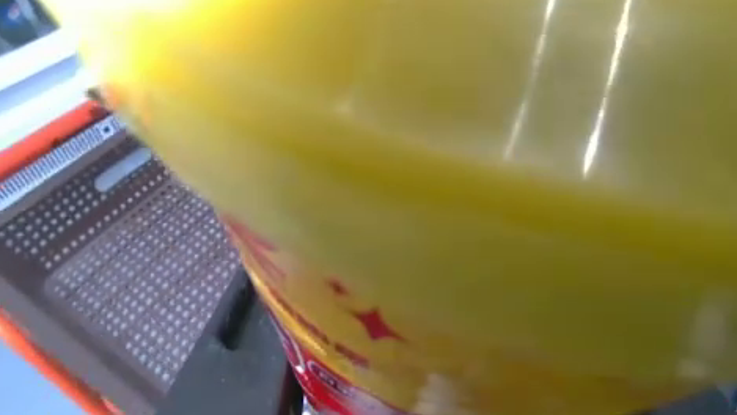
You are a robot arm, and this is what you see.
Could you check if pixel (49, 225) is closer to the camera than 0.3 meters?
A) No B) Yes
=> A
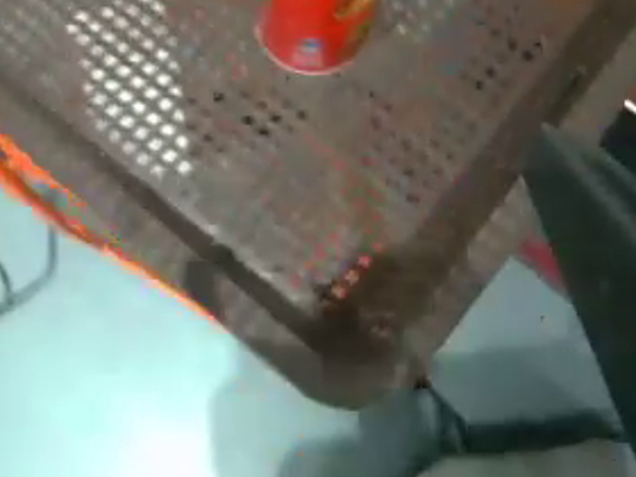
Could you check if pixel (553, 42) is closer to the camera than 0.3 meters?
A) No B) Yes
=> A
